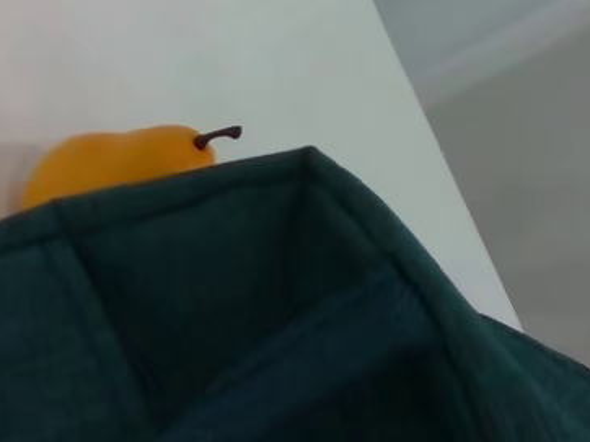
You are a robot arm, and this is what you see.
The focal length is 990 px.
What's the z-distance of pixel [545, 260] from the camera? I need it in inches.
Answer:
64.4 in, roughly.
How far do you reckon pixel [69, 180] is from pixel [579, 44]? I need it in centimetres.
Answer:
That's roughly 128.4 cm.
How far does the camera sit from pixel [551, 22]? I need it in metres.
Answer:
Roughly 1.394 m from the viewpoint.
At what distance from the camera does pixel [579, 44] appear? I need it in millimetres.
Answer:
It's 1522 mm away.
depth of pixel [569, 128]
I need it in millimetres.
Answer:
Estimated at 1565 mm.
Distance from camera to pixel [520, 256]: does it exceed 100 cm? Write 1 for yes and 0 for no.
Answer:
1
